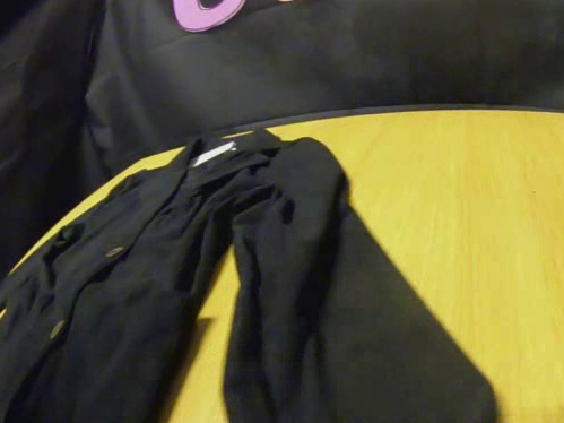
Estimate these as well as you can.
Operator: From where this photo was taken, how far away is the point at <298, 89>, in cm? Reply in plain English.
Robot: The distance between the lens and the point at <298, 89> is 88.9cm.
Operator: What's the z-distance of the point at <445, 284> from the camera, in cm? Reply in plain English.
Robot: The camera is separated from the point at <445, 284> by 19.2cm.
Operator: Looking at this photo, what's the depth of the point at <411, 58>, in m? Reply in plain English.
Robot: The distance from the camera to the point at <411, 58> is 0.742m.
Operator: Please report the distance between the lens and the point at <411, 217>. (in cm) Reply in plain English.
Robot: Relative to the camera, the point at <411, 217> sits at a depth of 27.1cm.
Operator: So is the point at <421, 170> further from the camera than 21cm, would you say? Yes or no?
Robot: yes
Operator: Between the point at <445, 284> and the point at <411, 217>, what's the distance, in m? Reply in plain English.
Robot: distance from the point at <445, 284> to the point at <411, 217> is roughly 0.090m
